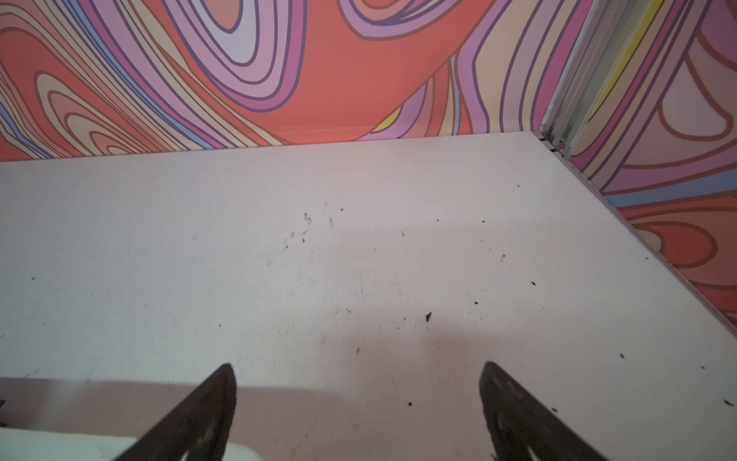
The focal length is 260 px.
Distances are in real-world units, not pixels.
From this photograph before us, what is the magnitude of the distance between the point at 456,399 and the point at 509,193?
0.689 feet

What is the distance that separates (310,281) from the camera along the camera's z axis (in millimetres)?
220

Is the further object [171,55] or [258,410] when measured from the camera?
[171,55]

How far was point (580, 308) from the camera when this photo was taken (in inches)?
7.38

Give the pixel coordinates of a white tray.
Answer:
(80, 448)

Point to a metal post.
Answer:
(573, 80)

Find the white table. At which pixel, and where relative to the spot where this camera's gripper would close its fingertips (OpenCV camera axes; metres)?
(358, 259), offset (0.004, -0.025, 0.139)

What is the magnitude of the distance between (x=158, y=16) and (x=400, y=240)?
397 mm

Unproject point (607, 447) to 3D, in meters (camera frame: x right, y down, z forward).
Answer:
(0.133, 0.107, 0.136)

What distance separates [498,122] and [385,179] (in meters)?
0.222

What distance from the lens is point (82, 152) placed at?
0.443 m

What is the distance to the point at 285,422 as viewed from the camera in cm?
15.3

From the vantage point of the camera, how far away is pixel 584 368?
0.161 m

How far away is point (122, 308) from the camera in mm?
215

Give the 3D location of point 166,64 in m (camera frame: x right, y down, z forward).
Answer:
(-0.261, -0.213, 0.358)

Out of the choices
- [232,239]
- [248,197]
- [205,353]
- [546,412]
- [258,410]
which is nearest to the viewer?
[546,412]

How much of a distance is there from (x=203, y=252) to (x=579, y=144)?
506 millimetres

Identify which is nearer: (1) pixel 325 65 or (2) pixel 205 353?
(2) pixel 205 353

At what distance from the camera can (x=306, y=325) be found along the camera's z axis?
0.193 m

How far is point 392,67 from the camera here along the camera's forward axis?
0.350 meters
